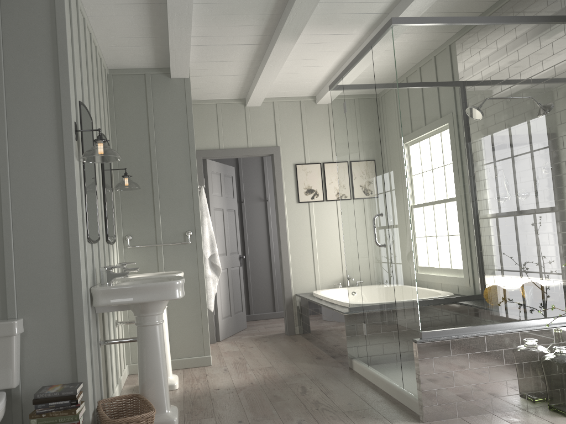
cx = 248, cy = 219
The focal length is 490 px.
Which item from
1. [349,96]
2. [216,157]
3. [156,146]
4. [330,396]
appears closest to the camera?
[330,396]

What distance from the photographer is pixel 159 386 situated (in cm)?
302

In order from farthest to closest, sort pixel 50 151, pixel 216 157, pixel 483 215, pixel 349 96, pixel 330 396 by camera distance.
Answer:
pixel 216 157 → pixel 349 96 → pixel 330 396 → pixel 483 215 → pixel 50 151

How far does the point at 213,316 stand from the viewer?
18.1ft

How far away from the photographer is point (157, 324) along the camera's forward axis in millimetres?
3055

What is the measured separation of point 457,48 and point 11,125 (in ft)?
8.65

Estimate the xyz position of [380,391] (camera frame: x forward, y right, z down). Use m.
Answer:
(3.36, 0.90, 1.18)

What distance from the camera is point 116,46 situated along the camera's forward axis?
4001mm

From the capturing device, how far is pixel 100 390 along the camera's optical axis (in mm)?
3021

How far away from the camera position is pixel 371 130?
10.9ft

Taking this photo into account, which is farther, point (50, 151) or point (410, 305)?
point (410, 305)

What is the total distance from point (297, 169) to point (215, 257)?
5.51ft

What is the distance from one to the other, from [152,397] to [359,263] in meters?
1.78

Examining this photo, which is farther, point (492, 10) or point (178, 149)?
point (178, 149)

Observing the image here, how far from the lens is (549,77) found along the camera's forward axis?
3.04 metres

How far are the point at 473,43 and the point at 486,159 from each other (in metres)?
0.71

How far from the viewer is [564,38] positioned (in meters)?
3.08

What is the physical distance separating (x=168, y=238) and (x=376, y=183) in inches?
80.0

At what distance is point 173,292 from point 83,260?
0.54 metres

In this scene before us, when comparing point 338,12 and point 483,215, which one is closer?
point 483,215

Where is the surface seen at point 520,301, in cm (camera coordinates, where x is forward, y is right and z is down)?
(293, 163, 49)

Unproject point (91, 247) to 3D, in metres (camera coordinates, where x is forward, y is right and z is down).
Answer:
(3.07, -0.99, 0.18)

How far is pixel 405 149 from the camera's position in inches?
113
